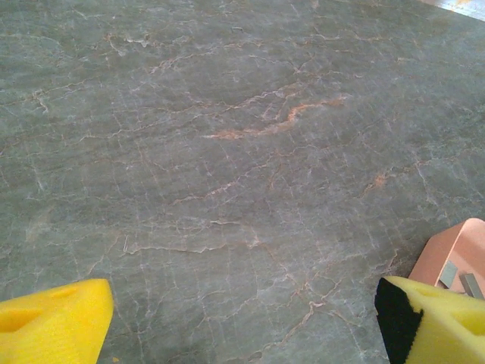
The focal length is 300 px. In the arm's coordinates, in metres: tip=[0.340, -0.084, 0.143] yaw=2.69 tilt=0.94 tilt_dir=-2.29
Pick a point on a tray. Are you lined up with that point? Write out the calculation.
Tray: at (443, 251)
Where the gripper would land if it went straight down: (181, 309)
Error right in the picture: about 0.211 m
Error up in the picture: about 0.046 m
Picture right, in the arm's axes = (cos(yaw), sin(yaw)) = (cos(2.69), sin(2.69)) = (-0.900, 0.436)
Picture up, in the arm's axes = (-sin(yaw), cos(yaw)) = (-0.436, -0.900)
Move = error right * picture right + error up * picture up = 0.211 * (-0.900, 0.436) + 0.046 * (-0.436, -0.900) = (-0.210, 0.051) m
New position = tip + move = (0.340, -0.084) + (-0.210, 0.051) = (0.130, -0.033) m
Length of the move = sqrt((-0.210)^2 + 0.051^2) = 0.216 m
Lined up (within 0.02 m)? 0.216 >= 0.02, so no
